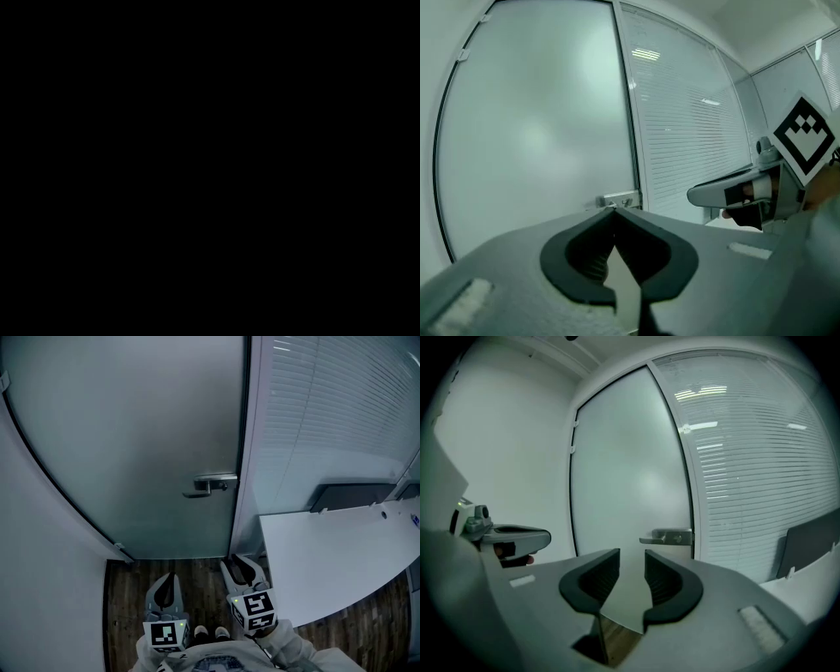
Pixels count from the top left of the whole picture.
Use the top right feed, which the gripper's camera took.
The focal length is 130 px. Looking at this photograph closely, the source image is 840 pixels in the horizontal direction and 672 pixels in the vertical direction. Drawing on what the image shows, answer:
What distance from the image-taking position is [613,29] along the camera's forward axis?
0.496 m

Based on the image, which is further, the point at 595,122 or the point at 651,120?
the point at 651,120

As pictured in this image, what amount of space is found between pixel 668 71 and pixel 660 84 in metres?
0.150

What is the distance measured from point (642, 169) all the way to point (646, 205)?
15.4 centimetres

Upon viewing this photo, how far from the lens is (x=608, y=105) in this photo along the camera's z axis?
49.4cm

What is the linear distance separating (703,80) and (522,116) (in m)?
1.150

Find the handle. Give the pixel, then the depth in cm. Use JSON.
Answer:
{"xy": [618, 200], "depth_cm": 50.8}

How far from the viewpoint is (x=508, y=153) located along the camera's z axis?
338mm

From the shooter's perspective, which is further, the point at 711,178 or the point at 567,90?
the point at 711,178

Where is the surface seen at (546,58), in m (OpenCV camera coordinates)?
(-0.356, -0.472, 0.367)

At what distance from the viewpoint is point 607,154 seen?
1.625 ft

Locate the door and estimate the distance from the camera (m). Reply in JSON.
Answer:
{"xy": [541, 118], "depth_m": 0.384}

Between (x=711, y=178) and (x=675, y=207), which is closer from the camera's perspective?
(x=675, y=207)

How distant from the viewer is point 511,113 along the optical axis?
0.331m

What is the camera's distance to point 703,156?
72.6cm

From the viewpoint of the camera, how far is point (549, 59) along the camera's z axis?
0.374 metres

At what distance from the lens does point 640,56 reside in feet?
1.837

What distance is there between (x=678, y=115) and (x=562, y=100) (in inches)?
22.84

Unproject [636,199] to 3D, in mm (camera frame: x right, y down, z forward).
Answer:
(28, 130, 541)
